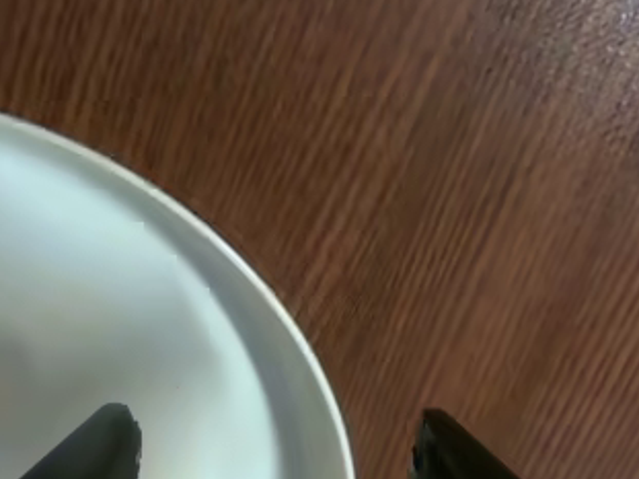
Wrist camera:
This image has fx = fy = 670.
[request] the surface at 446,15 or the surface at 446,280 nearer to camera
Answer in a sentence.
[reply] Between the surface at 446,280 and the surface at 446,15, the nearer to the camera turns out to be the surface at 446,15.
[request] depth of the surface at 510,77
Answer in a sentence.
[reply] The scene depth at the surface at 510,77 is 134 millimeters.
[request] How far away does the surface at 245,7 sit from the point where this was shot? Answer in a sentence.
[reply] The distance between the lens and the surface at 245,7 is 125 millimeters.
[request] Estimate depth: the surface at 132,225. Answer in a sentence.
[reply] The image puts the surface at 132,225 at a depth of 130 millimeters.
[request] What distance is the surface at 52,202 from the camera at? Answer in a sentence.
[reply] The image puts the surface at 52,202 at a depth of 126 millimeters.
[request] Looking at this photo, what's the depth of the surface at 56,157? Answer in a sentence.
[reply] Measured from the camera, the surface at 56,157 is 123 millimeters away.
